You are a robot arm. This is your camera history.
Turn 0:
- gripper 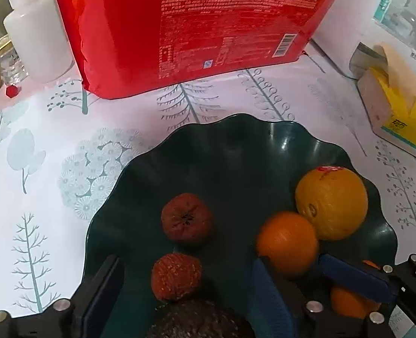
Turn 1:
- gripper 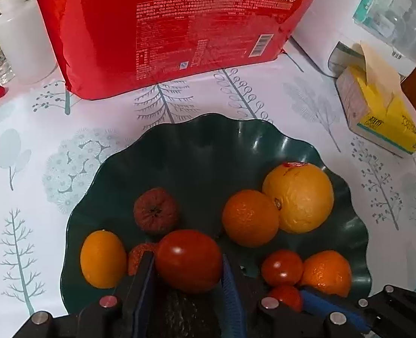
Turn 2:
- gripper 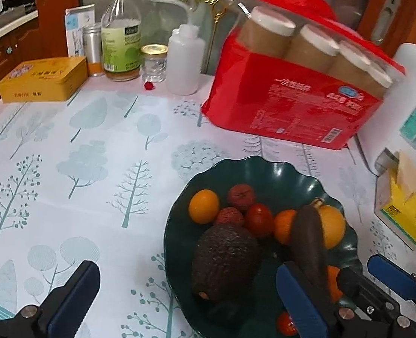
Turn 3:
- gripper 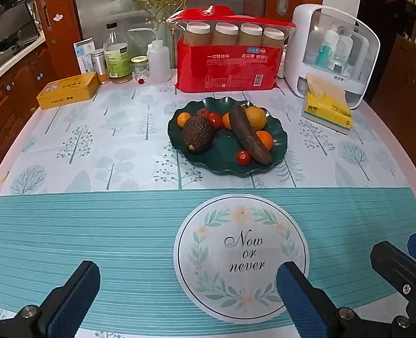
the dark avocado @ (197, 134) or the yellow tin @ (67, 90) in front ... the dark avocado
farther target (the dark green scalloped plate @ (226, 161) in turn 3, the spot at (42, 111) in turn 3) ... the spot at (42, 111) in turn 3
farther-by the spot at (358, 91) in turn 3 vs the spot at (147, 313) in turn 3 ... 0.322 m
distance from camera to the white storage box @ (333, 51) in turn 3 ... 0.568 m
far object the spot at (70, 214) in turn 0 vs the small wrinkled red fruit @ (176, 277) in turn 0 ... the spot at (70, 214) in turn 0
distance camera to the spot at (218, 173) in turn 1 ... 0.185 m
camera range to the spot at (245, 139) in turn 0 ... 0.177 m
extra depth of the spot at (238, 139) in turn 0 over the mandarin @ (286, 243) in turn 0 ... 0.054 m
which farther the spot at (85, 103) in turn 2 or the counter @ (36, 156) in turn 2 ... the spot at (85, 103) in turn 2
